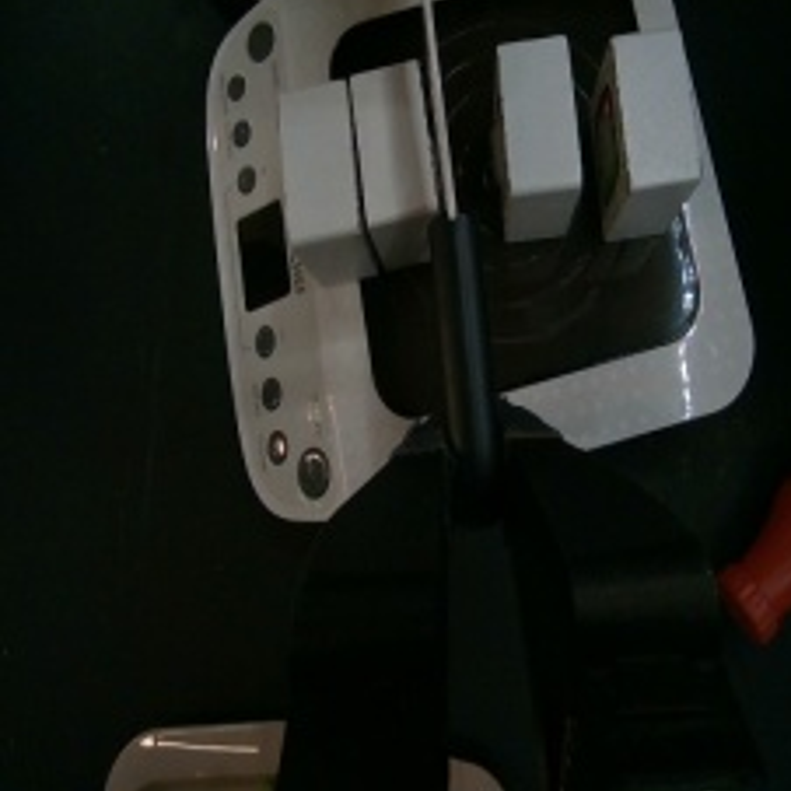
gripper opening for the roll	0.023 m
